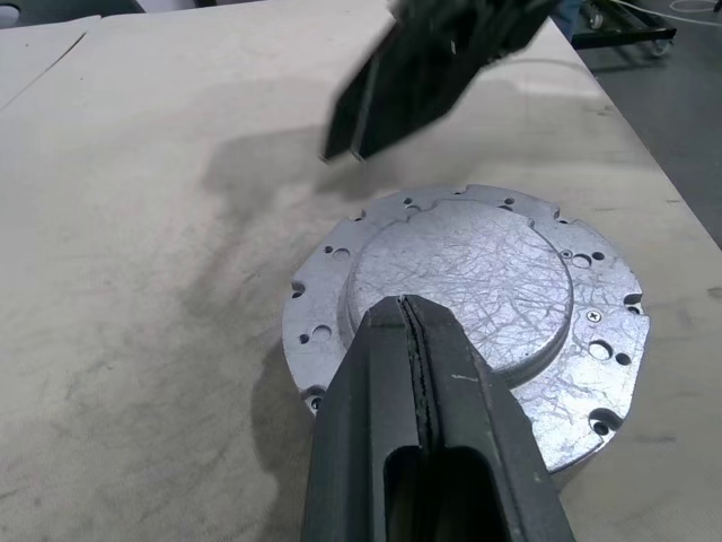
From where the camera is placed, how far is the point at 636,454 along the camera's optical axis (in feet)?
0.377

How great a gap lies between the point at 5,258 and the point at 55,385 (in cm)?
8.2

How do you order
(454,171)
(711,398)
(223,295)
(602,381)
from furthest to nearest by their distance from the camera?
(454,171), (223,295), (711,398), (602,381)

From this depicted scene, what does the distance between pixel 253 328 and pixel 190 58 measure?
0.252m

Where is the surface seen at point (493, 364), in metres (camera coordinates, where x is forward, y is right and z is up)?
(0.101, 0.030, -0.021)

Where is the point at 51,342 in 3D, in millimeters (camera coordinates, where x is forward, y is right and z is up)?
(155, -110, -25)

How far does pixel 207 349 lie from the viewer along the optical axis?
0.481 ft

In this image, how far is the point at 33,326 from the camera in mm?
161

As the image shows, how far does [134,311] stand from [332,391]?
11.9 centimetres

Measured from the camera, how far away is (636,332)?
0.352 ft

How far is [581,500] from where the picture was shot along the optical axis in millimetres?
109

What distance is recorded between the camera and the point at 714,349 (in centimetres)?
13.3

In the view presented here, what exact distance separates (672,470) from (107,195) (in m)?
0.240

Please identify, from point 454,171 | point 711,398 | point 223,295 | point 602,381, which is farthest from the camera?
point 454,171

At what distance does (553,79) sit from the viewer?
0.249 meters

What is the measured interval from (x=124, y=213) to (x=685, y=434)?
0.222 meters

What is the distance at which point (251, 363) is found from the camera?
5.60 inches

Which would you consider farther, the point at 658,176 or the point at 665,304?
the point at 658,176

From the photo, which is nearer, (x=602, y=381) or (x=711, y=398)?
(x=602, y=381)

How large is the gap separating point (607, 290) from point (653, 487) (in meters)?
0.050

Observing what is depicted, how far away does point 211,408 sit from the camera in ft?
0.436

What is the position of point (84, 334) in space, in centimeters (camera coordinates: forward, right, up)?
(15.6, -9.9, -2.3)

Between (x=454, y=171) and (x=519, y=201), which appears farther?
(x=454, y=171)
